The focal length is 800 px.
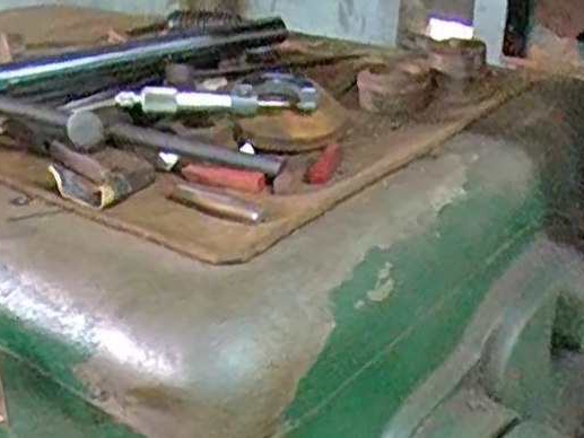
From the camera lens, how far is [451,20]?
1793 mm

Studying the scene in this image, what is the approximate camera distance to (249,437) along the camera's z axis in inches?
13.84

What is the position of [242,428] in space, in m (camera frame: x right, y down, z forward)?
(-0.022, 0.092, 0.350)

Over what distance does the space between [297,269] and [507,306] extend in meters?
0.182

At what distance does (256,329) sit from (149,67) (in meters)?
0.349

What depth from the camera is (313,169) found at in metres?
0.515

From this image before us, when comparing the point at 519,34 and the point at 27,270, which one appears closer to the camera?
the point at 27,270

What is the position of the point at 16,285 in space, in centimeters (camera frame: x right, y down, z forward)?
(-13.9, 3.3, 39.9)

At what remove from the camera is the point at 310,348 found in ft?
1.218

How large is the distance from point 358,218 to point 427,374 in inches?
4.10

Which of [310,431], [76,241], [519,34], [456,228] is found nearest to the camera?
[310,431]

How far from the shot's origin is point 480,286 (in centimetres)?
50.7

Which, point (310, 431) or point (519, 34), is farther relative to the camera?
point (519, 34)

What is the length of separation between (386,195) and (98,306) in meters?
0.186

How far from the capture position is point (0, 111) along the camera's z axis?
0.554m

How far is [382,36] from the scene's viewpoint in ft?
6.704

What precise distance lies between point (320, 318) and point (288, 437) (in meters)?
0.056

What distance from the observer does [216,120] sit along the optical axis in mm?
543

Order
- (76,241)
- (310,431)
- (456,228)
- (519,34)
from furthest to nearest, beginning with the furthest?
(519,34)
(456,228)
(76,241)
(310,431)

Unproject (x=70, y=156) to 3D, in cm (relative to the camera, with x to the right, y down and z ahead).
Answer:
(-13.8, -3.9, 49.6)

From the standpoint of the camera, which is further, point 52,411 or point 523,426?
point 523,426

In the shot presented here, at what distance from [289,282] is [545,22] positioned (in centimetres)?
80.6

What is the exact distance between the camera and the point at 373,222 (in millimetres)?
443
